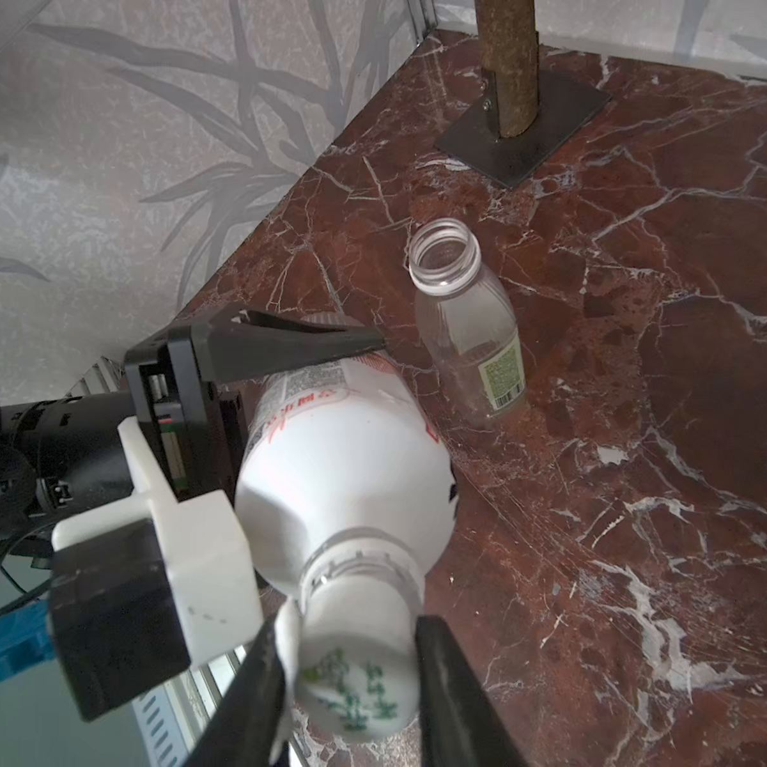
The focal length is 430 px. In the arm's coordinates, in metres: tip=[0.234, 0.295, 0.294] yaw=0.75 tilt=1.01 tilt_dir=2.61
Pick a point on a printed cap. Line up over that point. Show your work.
Printed cap: pixel (353, 684)
Where the gripper would land: (354, 632)
Error right in the image ≈ 0.005 m
Error up in the image ≈ -0.008 m
Image right, in the arm's axes = (cos(yaw), sin(yaw)) = (cos(0.75), sin(0.75)) = (0.732, 0.682)
Image up, in the arm's axes = (-sin(yaw), cos(yaw)) = (-0.682, 0.732)
Move = error right · image right + error up · image up = 0.005 · (0.732, 0.682) + (-0.008) · (-0.682, 0.732) = (0.009, -0.002) m
Target = tip + move = (0.234, 0.295) + (0.009, -0.002) = (0.243, 0.293) m
Distance to move = √(0.009² + (-0.002)²) = 0.009 m
Lined up before the move (within 0.02 m)? 0.009 < 0.02, so yes
